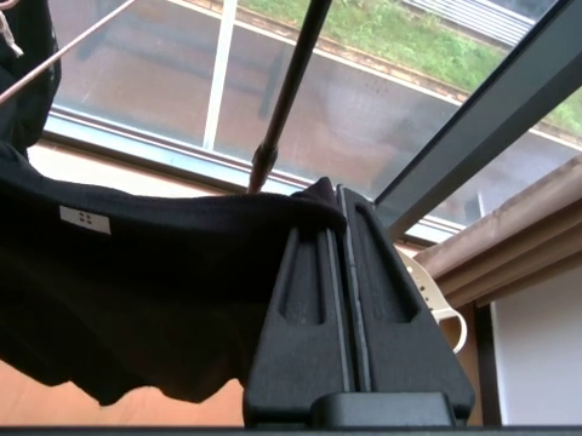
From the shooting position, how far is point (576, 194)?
84.5 cm

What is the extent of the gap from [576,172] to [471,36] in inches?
15.51

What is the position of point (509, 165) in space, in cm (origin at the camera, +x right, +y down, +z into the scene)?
(68.5, -16.5, 119.6)

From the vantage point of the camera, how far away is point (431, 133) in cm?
122.2

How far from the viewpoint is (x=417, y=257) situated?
145.0cm

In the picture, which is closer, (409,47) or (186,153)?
(409,47)

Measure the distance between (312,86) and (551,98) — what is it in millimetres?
606

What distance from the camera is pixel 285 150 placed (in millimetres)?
1410

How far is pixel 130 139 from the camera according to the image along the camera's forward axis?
145.0cm

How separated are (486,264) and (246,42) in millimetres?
935

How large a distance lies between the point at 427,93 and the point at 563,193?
0.435m

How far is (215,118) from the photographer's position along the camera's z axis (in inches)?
52.73

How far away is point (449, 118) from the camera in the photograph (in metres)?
1.150

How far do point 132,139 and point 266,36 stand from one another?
69.4 centimetres

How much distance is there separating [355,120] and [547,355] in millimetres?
927

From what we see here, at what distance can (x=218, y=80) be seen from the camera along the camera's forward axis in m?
1.190

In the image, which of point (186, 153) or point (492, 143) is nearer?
point (492, 143)

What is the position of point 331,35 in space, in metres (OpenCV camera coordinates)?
(0.104, -0.458, 0.980)

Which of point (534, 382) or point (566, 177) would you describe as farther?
point (534, 382)

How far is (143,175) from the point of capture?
144.5 cm

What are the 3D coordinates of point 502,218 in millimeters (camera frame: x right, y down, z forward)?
(582, 1, 1052)
